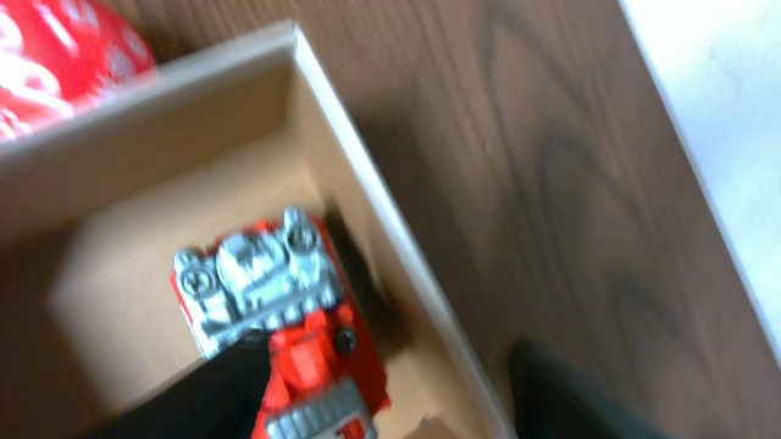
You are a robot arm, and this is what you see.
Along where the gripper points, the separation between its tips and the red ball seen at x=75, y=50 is 7 centimeters.
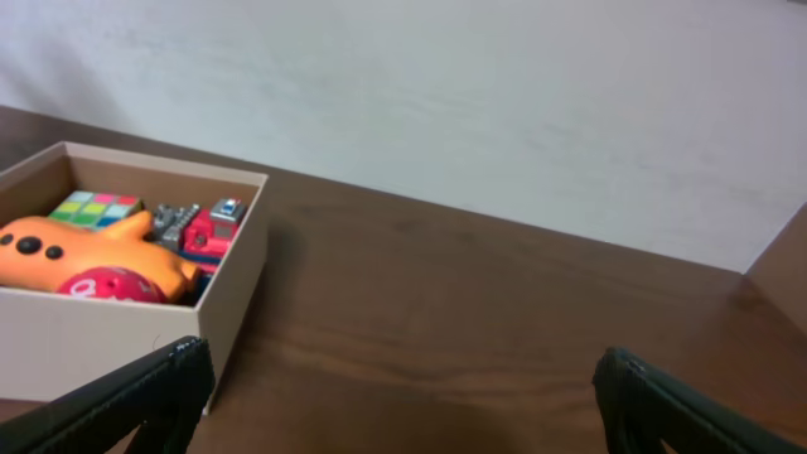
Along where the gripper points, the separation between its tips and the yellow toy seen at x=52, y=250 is 18 centimeters.
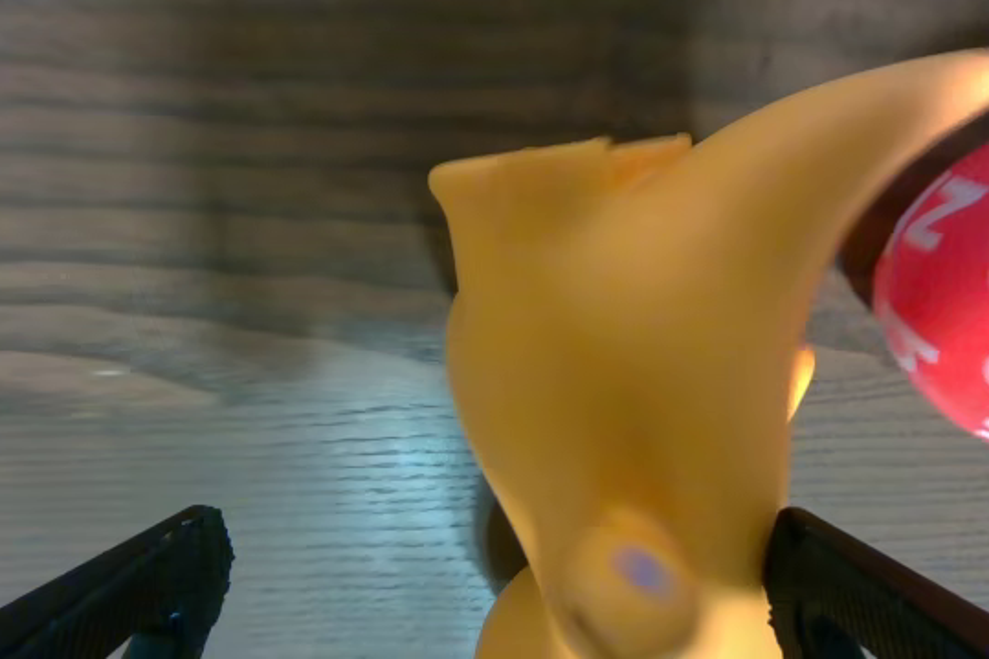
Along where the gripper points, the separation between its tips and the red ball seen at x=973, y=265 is 2 centimeters.
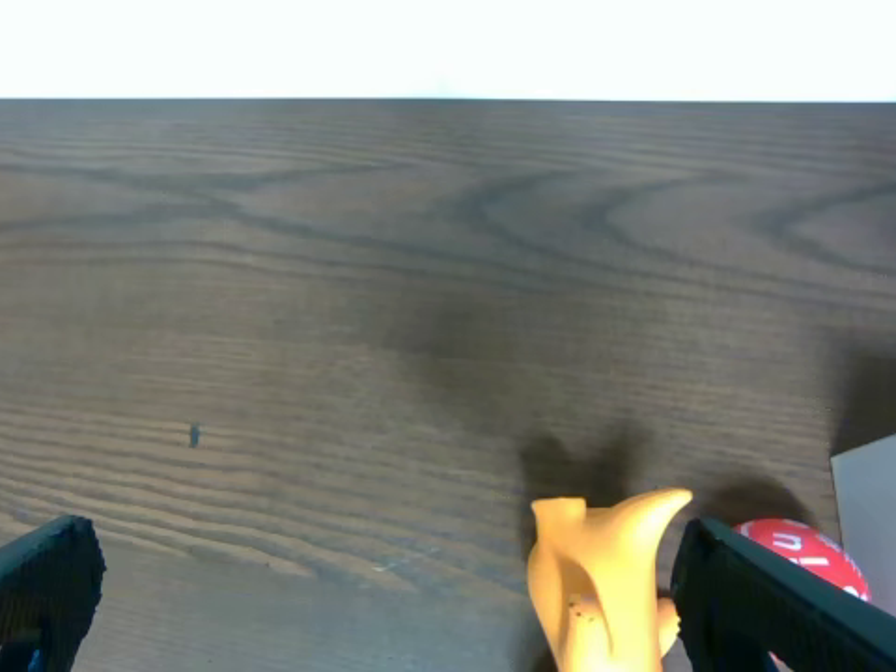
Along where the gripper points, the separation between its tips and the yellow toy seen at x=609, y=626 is 10 centimeters.
